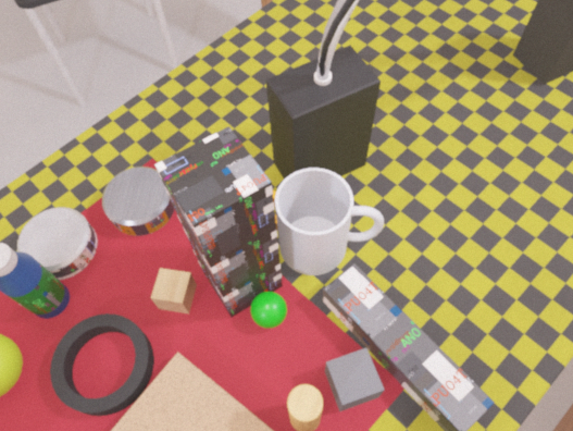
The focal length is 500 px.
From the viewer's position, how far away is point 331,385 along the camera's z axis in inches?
20.21

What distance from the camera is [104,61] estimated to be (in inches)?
79.54

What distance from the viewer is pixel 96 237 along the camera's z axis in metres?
0.612

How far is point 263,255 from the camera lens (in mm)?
484

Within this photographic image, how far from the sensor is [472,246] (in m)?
0.598

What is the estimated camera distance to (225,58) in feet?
2.519

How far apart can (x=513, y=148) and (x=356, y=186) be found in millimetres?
216

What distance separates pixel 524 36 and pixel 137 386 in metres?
0.676

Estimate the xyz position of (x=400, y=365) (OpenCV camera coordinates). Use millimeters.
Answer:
(113, 148, 495)

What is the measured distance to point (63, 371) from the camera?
0.515m

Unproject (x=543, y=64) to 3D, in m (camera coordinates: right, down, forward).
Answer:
(0.353, -0.207, 0.703)

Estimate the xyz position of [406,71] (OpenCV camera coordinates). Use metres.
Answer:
(0.174, -0.210, 0.741)

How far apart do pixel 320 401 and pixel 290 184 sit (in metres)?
0.225

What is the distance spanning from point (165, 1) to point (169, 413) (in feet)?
6.791

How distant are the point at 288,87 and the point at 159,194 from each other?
0.207 metres

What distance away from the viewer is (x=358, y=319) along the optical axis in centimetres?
51.9

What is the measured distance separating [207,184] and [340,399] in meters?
0.245

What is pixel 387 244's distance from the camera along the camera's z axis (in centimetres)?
60.3
